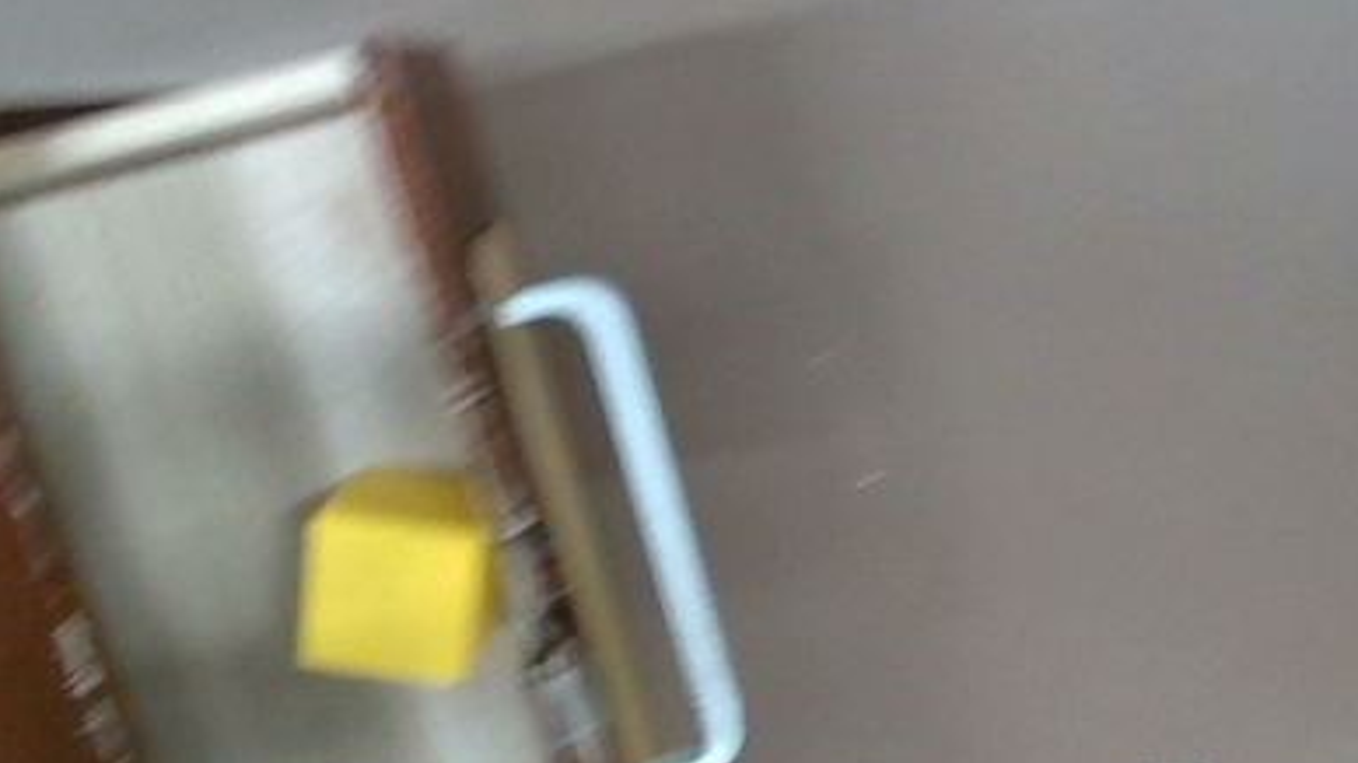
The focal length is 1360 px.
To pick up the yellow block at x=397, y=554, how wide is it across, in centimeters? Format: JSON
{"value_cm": 5.9}

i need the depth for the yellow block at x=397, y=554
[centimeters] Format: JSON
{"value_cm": 40.5}

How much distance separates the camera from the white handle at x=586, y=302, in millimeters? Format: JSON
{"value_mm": 419}

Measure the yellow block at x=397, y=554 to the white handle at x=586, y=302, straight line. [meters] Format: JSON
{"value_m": 0.094}

